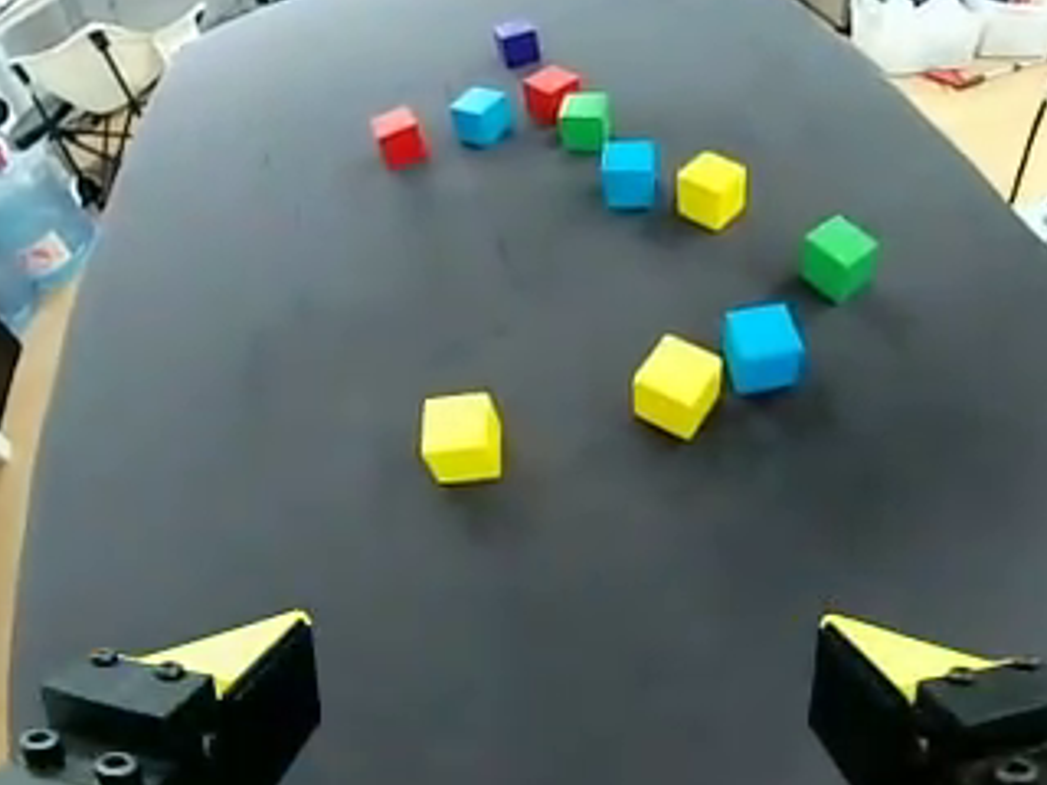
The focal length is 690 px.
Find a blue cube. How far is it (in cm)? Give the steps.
Location: (760, 341)
Endpoints: (756, 309), (770, 390)
Apparent span = √((770 − 756)² + (390 − 309)²) = 82 px
Physical span ≈ 3.9 cm
Distance from the camera = focal length × physical span ÷ apparent span = 690 × 3.9 ÷ 82 = 32.8 cm
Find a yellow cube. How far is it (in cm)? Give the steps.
Location: (678, 377)
Endpoints: (656, 422), (698, 348)
Apparent span = √((698 − 656)² + (422 − 348)²) = 85 px
Physical span ≈ 3.9 cm
Distance from the camera = focal length × physical span ÷ apparent span = 690 × 3.9 ÷ 85 = 31.7 cm
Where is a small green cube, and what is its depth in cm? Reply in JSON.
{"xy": [839, 260], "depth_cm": 33.3}
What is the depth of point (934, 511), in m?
0.278
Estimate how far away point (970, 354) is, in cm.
32.2
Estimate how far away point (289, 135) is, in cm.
53.9
